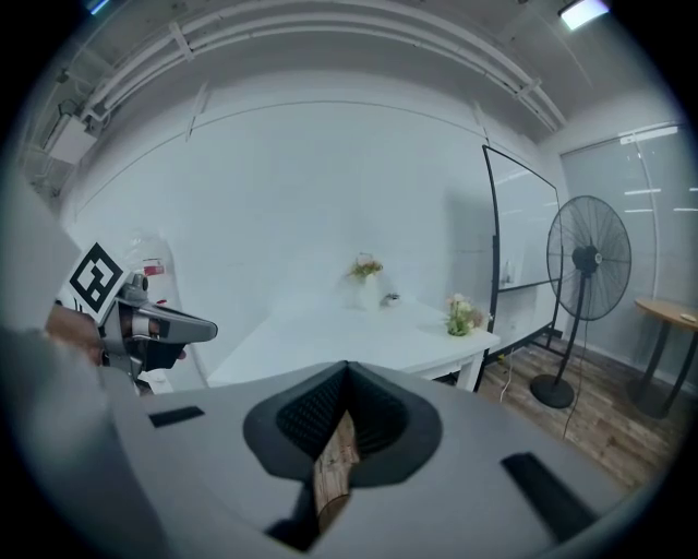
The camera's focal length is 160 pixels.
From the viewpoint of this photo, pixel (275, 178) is 83 centimetres away.
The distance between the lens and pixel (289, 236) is 88 centimetres.
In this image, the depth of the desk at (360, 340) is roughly 56 centimetres.
